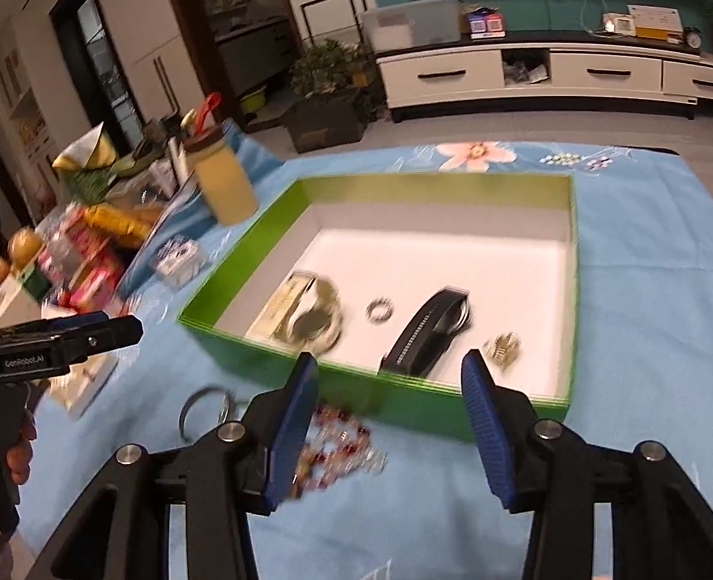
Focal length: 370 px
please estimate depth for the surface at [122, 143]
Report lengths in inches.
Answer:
Around 124.5 in.
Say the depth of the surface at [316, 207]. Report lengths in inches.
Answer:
Around 15.8 in.
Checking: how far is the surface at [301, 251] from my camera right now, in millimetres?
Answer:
Around 400 mm.
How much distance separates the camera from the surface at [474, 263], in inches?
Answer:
Around 12.5 in.
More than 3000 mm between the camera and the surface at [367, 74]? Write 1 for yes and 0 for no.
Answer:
0
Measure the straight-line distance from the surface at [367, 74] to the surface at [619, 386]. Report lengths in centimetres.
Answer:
Around 196.9 cm.
